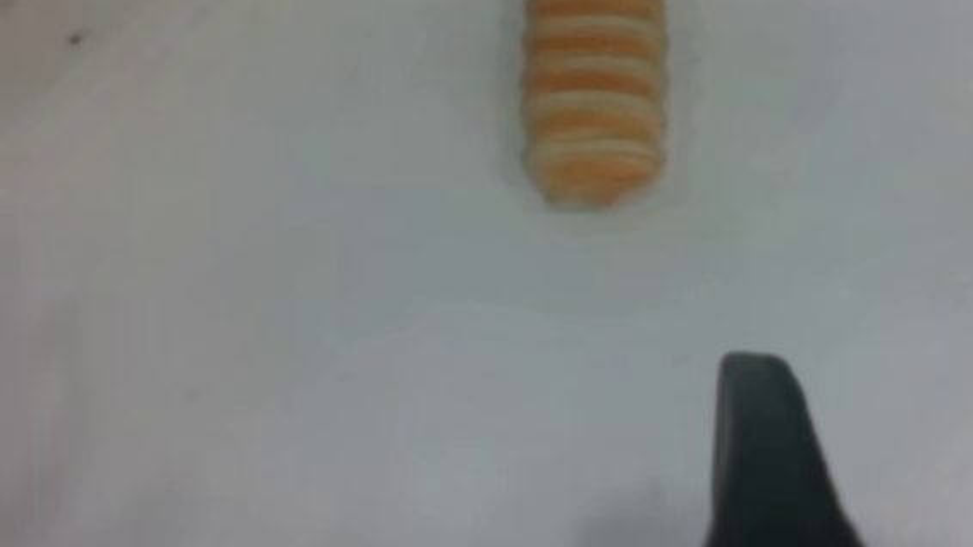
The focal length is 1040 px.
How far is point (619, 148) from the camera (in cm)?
42.5
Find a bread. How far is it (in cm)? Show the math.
Pixel: (592, 45)
Edges: (523, 49), (666, 49)
Span in the image = 666 - 523 = 143 px
True span ≈ 6.1 cm
Depth = focal length * true span / span in the image = 1040 * 6.1 / 143 = 44.4 cm
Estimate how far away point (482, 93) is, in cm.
47.3
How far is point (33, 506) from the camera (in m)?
0.414
